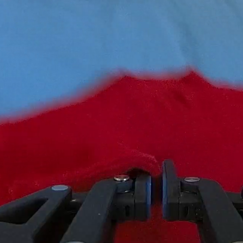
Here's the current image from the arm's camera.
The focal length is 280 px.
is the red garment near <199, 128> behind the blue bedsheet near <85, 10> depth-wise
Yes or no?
no
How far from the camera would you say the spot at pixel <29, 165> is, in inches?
It's roughly 9 inches from the lens.
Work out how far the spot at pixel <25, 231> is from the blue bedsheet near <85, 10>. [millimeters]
About 402 millimeters.
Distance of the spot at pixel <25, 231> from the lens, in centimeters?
7 centimeters.
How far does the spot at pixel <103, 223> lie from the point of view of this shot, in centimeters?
It's 8 centimeters away.
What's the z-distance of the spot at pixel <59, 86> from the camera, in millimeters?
It's about 302 millimeters away.
